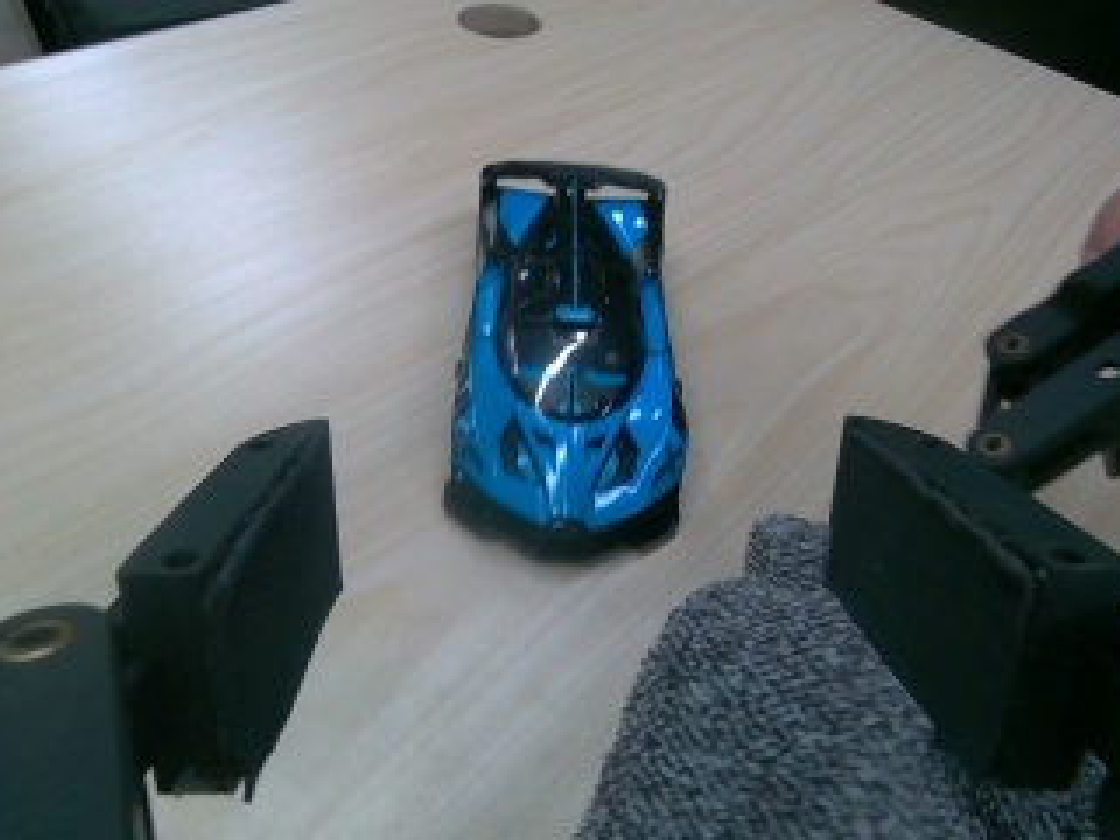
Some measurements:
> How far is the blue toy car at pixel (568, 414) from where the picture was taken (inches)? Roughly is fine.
roughly 9 inches
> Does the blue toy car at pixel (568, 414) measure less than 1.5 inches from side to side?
no
